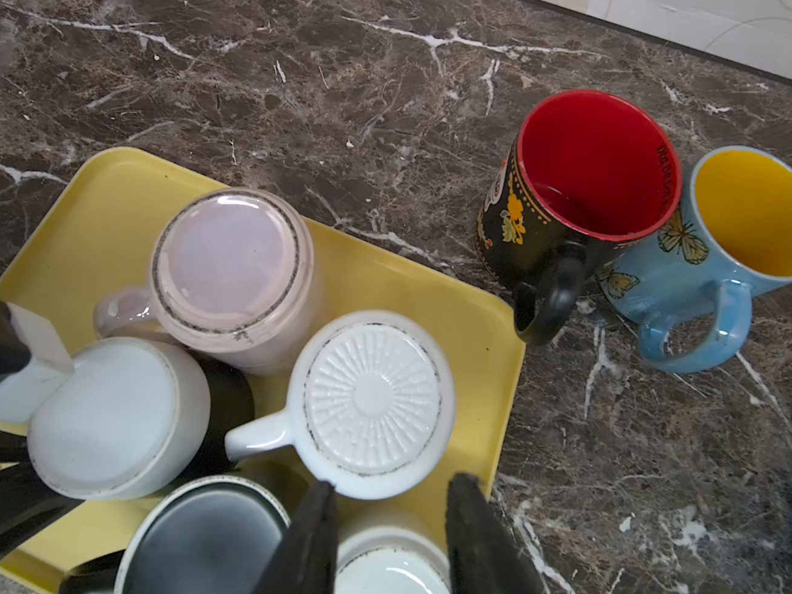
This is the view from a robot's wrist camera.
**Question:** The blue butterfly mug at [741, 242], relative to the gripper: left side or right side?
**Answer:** Right.

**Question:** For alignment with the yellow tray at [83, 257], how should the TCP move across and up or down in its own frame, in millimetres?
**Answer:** Left 240 mm, then down 52 mm.

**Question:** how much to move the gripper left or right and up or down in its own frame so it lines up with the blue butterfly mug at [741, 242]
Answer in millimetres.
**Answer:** Right 251 mm, then down 29 mm.

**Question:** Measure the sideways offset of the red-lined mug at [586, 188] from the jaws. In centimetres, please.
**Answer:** Right 16.2 cm.

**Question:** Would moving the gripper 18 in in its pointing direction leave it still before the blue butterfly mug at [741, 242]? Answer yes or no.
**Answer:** No.

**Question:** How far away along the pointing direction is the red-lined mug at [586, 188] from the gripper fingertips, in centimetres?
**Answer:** 26.2 cm.

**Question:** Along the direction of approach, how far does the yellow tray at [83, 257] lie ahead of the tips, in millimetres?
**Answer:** 230 mm.

